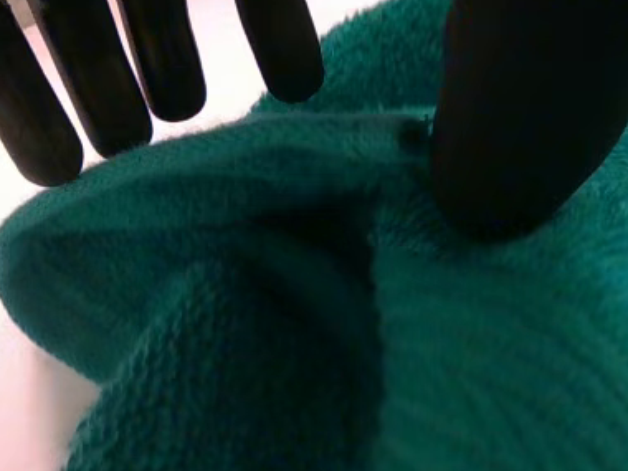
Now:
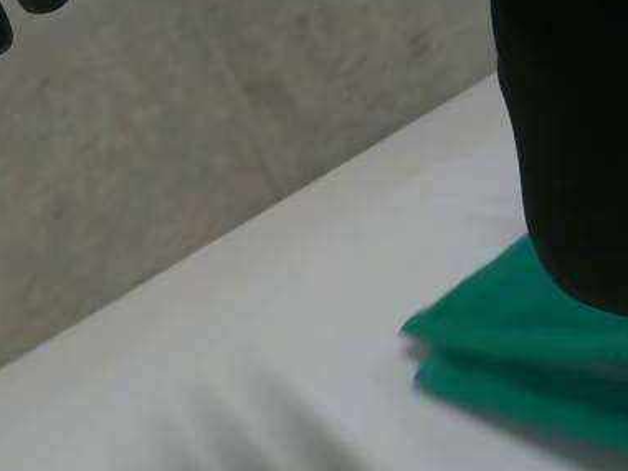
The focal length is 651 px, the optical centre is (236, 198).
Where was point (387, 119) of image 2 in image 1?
out of view
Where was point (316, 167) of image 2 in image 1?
out of view
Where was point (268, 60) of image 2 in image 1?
out of view
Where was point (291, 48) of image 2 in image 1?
out of view
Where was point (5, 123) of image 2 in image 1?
out of view
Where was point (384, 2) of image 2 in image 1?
out of view
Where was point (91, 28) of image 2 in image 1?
out of view
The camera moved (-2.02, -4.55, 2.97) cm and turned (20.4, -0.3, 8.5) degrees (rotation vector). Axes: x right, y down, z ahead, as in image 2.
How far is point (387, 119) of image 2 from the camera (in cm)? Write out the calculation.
Match in image 1: out of view, so can't triangulate
Depth ≈ 70.7 cm
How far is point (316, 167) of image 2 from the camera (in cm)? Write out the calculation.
Match in image 1: out of view, so can't triangulate
Depth ≈ 68.6 cm
